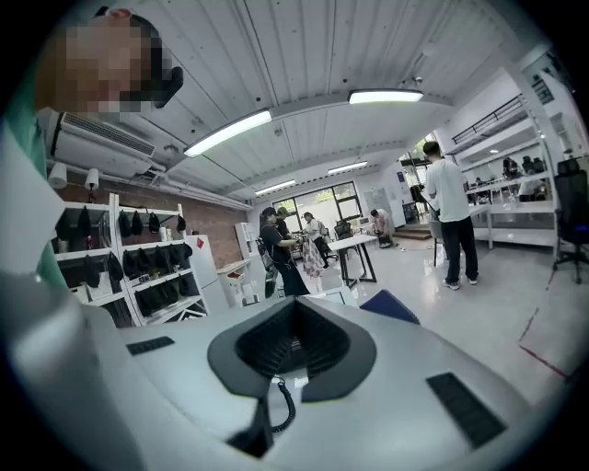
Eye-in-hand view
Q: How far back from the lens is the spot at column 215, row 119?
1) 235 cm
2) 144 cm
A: 2
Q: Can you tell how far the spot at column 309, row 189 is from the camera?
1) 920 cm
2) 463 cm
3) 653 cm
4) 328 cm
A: 2
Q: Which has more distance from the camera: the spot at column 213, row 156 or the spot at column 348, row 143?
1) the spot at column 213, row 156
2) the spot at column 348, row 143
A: 2
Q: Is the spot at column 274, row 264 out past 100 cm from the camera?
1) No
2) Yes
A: 2
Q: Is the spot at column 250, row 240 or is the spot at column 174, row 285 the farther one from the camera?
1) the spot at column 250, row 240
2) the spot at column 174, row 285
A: 1
